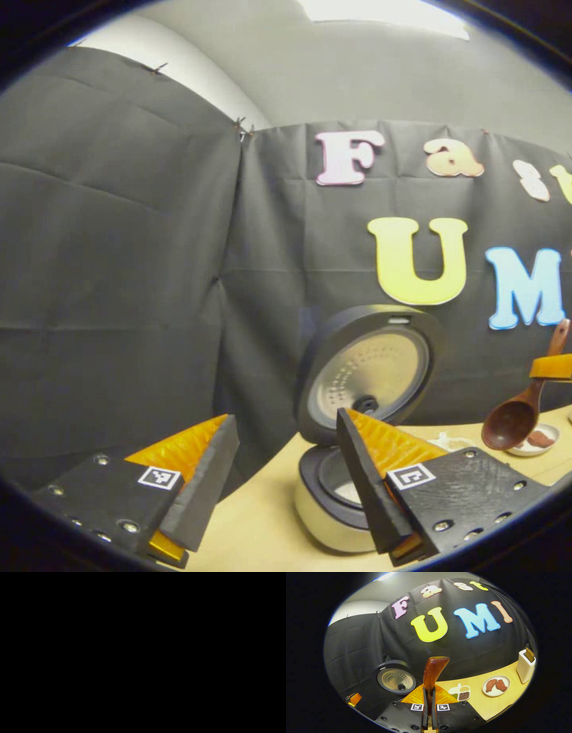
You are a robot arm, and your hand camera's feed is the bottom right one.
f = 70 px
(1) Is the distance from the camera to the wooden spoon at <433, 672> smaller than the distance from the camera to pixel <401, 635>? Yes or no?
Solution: Yes
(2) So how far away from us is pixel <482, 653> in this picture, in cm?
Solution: 50.9 cm
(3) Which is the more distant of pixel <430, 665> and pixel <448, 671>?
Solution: Pixel <448, 671>
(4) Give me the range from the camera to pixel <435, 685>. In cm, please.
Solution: 12.2 cm
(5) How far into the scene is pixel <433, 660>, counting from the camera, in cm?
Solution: 9.7 cm
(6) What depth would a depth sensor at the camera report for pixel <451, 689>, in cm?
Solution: 48.2 cm
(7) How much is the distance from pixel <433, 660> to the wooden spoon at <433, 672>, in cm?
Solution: 2.1 cm
